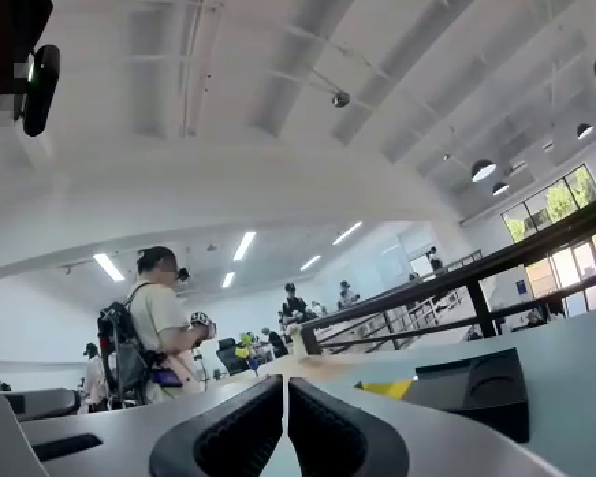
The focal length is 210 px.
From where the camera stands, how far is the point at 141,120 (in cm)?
182.1

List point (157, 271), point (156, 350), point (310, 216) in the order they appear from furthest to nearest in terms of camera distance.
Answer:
point (310, 216)
point (157, 271)
point (156, 350)

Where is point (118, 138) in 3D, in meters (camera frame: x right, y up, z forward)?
(-1.941, 1.197, 1.775)

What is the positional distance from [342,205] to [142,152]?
255.7 centimetres

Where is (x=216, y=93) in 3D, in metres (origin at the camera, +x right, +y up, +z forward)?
(-0.879, 1.671, 2.065)

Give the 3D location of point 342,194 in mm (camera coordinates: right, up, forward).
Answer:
(657, 656, 3069)

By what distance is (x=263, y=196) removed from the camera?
232.0 cm

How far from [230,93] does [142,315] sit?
247.8 centimetres

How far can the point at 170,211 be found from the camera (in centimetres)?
171.9

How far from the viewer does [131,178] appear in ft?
5.502

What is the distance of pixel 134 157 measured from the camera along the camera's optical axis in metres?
1.779

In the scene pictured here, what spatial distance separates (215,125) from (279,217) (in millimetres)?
1508

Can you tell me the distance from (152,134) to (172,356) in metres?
2.423

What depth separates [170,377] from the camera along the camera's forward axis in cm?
62.5

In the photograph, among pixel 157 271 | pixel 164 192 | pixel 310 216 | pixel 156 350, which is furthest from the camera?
pixel 310 216

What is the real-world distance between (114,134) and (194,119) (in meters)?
0.933

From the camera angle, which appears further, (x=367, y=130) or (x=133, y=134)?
(x=367, y=130)

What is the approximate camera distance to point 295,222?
2.467m

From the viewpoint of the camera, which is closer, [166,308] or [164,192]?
[166,308]

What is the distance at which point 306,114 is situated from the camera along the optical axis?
287.4 cm

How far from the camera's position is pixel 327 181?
302.6cm

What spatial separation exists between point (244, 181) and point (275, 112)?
1140mm

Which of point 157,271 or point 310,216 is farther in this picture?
point 310,216
